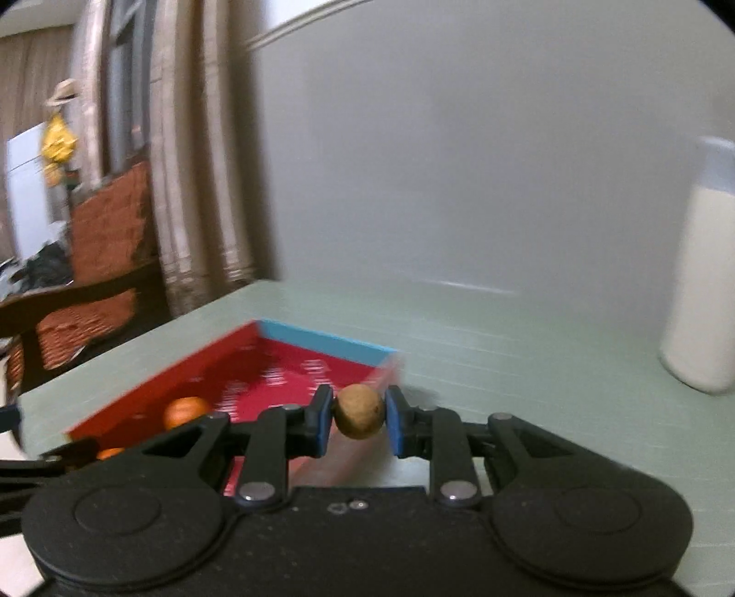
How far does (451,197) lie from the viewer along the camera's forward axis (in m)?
0.485

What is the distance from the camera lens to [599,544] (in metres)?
0.035

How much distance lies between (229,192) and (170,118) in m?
0.229

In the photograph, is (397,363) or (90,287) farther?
(90,287)

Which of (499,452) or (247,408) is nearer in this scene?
(499,452)

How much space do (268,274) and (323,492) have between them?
2.530 ft

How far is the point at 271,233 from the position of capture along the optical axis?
2.428 feet

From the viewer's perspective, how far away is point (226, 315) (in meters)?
0.540

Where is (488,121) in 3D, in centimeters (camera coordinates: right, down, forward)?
(18.2, -26.9, 40.8)

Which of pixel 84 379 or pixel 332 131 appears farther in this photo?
pixel 332 131

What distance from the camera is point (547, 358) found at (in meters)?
0.348

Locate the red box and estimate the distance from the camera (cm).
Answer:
(257, 363), 37.2 cm

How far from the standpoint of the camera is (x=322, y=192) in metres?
0.619

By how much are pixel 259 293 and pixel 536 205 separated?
19.63 inches

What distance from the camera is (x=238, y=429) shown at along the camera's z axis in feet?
0.279

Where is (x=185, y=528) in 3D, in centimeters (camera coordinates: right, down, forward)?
(-2.8, 3.5, 4.2)

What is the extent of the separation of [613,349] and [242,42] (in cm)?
94.5

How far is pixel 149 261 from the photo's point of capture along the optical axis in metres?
0.738
